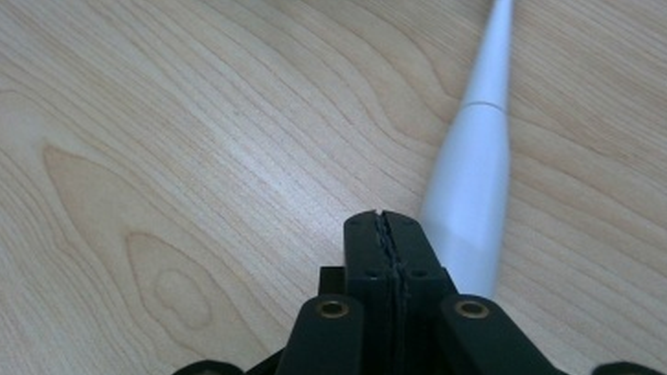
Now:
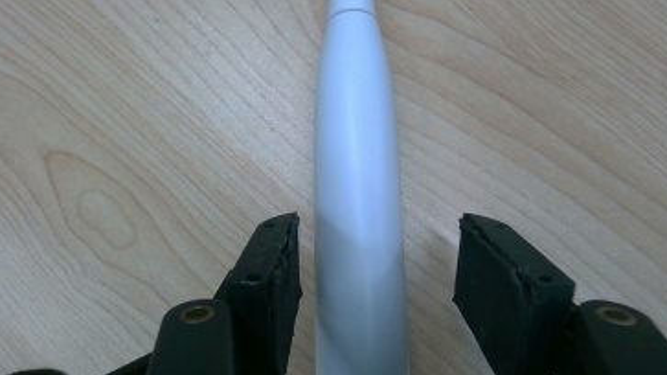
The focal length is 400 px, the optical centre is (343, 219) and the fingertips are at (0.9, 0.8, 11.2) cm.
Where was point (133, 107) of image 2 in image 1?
[212, 190]
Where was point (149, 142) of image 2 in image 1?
[227, 222]
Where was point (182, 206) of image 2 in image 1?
[259, 285]
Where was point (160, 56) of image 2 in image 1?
[239, 144]
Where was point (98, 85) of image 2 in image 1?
[179, 171]
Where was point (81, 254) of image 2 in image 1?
[155, 335]
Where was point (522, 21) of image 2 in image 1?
[576, 107]
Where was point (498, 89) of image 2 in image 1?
[563, 167]
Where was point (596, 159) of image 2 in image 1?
out of view
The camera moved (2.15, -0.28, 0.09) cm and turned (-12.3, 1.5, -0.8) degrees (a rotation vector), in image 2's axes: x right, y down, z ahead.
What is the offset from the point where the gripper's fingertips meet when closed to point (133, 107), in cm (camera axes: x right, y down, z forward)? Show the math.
In image 1: (212, 190)
Lens distortion: small
Without the rotation = (212, 190) rotated by (12.3, -1.5, 0.8) degrees = (196, 98)
Disparity in x = 196 - 133 = 63 px
Pixels from centre = 196 - 343 = -147 px
Depth = (focal length * move right - pixels from centre * move ahead) / disparity = (400 * 2.15 - (-147) * 0.09) / 63 = (860 - (-13.23)) / 63 = 873.23 / 63 = 13.9 cm
Right of the camera = (x - centre x) * depth / focal length = (133 - 343) * 13.9 / 400 = -7.3 cm
Down from the camera = (y - centre y) * depth / focal length = (107 - 219) * 13.9 / 400 = -3.9 cm
Offset = (right, down, depth) - fingertips = (-7.3, -3.9, 13.9) - (0.9, 0.8, 11.2) = (-8.2, -4.7, 2.7) cm
Between the fingers? no
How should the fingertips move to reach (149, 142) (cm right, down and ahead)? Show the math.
In image 1: (227, 222)
Lens distortion: small
Without the rotation = (227, 222) rotated by (12.3, -1.5, 0.8) degrees = (213, 133)
Disparity in x = 213 - 149 = 64 px
Pixels from centre = 213 - 343 = -130 px
Depth = (focal length * move right - pixels from centre * move ahead) / disparity = (400 * 2.15 - (-130) * 0.09) / 64 = (860 - (-11.7)) / 64 = 871.7 / 64 = 13.6 cm
Right of the camera = (x - centre x) * depth / focal length = (149 - 343) * 13.6 / 400 = -6.6 cm
Down from the camera = (y - centre y) * depth / focal length = (142 - 219) * 13.6 / 400 = -2.6 cm
Offset = (right, down, depth) - fingertips = (-6.6, -2.6, 13.6) - (0.9, 0.8, 11.2) = (-7.5, -3.4, 2.4) cm
Between the fingers? no
